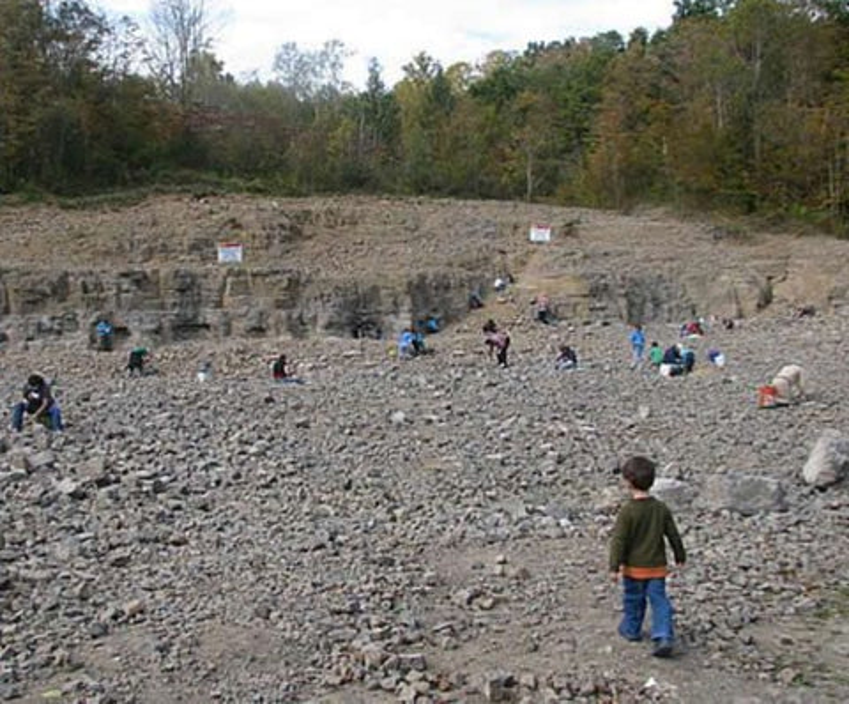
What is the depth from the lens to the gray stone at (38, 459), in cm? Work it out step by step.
Edges: (27, 463), (54, 456)
True size across the view ~ 34.1 cm
Size in pixels = sqrt((54 - 27)**2 + (463 - 456)**2) = 28 px
Focal length ~ 1050 px
Depth = focal length * true size / size in pixels = 1050 * 34.1 / 28 = 1278.8 cm
